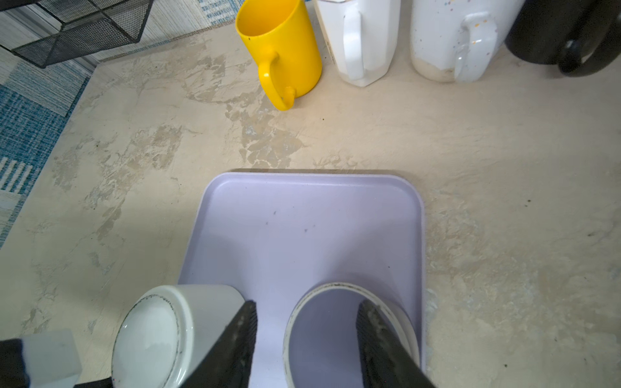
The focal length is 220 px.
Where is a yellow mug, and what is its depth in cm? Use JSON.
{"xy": [292, 81], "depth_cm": 27.6}
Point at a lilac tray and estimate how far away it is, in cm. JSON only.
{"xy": [288, 232], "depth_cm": 25.2}
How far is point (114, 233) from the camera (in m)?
0.354
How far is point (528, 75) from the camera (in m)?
0.222
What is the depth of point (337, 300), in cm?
13.4
